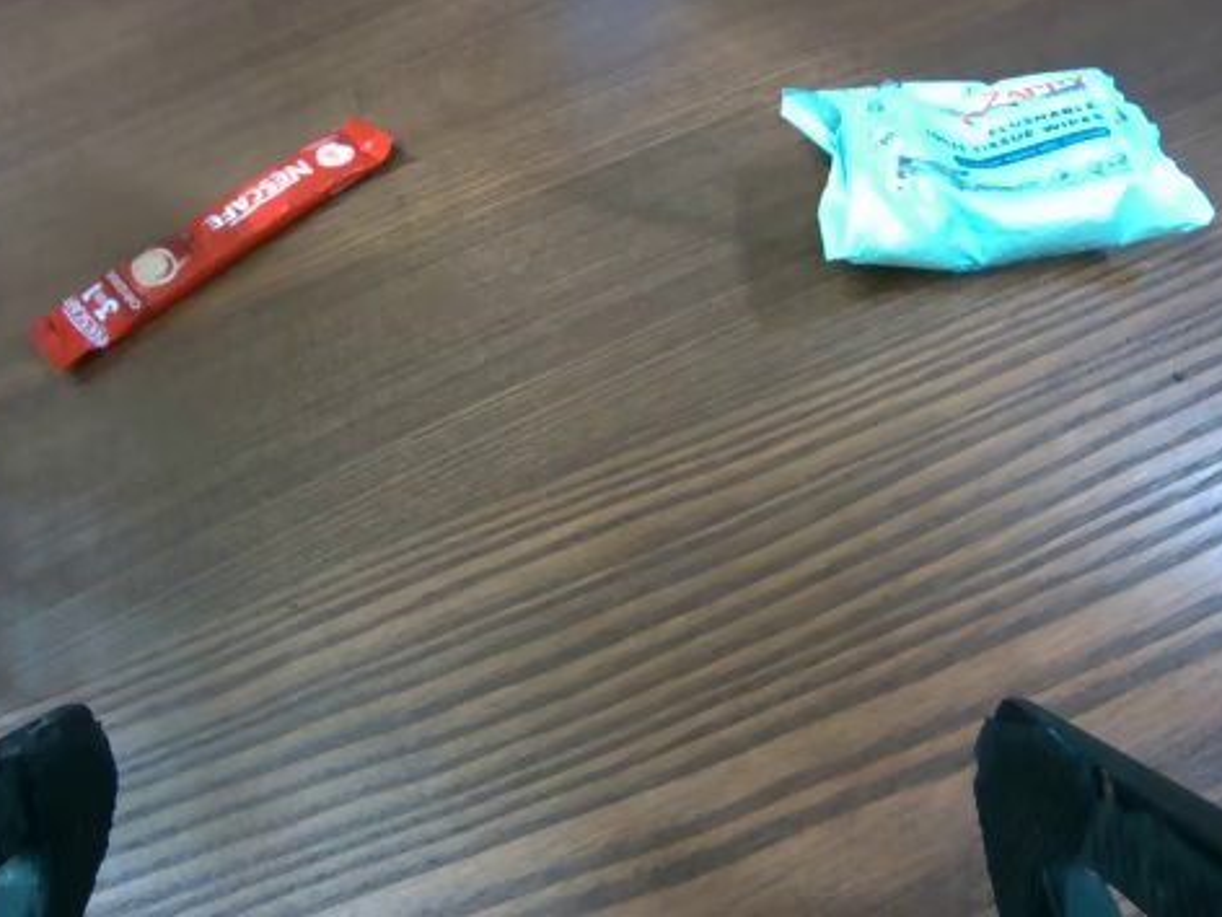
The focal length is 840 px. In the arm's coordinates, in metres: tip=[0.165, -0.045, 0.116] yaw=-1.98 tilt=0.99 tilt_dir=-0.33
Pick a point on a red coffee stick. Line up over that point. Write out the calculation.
Red coffee stick: pixel (213, 244)
Going straight down, the gripper lands at: (604, 855)
Gap right in the image ~ -0.145 m
Gap up in the image ~ 0.211 m
Image right, in the arm's axes = (cos(yaw), sin(yaw)) = (cos(-1.98), sin(-1.98)) = (-0.398, -0.917)
Image up, in the arm's axes = (-sin(yaw), cos(yaw)) = (0.917, -0.398)
Move = gap right * image right + gap up * image up = -0.145 * (-0.398, -0.917) + 0.211 * (0.917, -0.398) = (0.251, 0.049) m
Target = tip + move = (0.165, -0.045) + (0.251, 0.049) = (0.416, 0.004) m
Distance to move = sqrt(0.251**2 + 0.049**2) = 0.256 m
Lined up to begin with (within 0.02 m)? 0.256 >= 0.02, so no
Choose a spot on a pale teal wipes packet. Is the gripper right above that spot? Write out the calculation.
Pale teal wipes packet: pixel (1000, 167)
Going straight down, the gripper lands at: (604, 855)
Gap right in the image ~ 0.134 m
Gap up in the image ~ 0.199 m
Image right, in the arm's axes = (cos(yaw), sin(yaw)) = (cos(-1.98), sin(-1.98)) = (-0.398, -0.917)
Image up, in the arm's axes = (-sin(yaw), cos(yaw)) = (0.917, -0.398)
Move = gap right * image right + gap up * image up = 0.134 * (-0.398, -0.917) + 0.199 * (0.917, -0.398) = (0.129, -0.202) m
Target = tip + move = (0.165, -0.045) + (0.129, -0.202) = (0.294, -0.247) m
Distance to move = sqrt(0.129**2 + (-0.202)**2) = 0.240 m
Lined up (within 0.02 m)? 0.240 >= 0.02, so no
